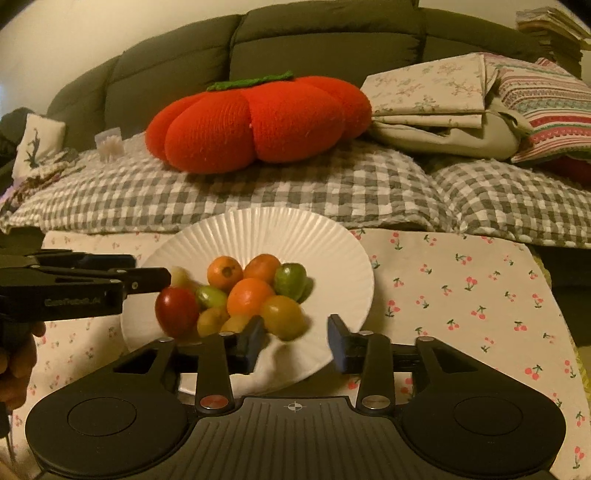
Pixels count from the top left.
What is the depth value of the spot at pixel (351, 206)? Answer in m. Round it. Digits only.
0.31
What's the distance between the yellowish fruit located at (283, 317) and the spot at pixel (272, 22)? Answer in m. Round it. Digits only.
0.89
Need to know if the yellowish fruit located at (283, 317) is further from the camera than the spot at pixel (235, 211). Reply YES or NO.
NO
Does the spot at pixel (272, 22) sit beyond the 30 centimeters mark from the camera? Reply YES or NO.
YES
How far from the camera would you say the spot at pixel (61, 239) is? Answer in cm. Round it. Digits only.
38
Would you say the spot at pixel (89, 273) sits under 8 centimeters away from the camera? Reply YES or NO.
NO
